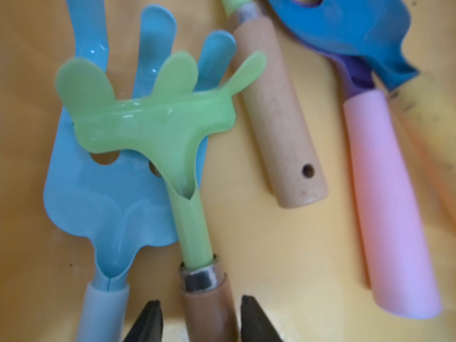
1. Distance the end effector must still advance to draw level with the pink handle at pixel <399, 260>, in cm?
1
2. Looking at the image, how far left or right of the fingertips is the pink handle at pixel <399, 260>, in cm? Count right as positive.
+9
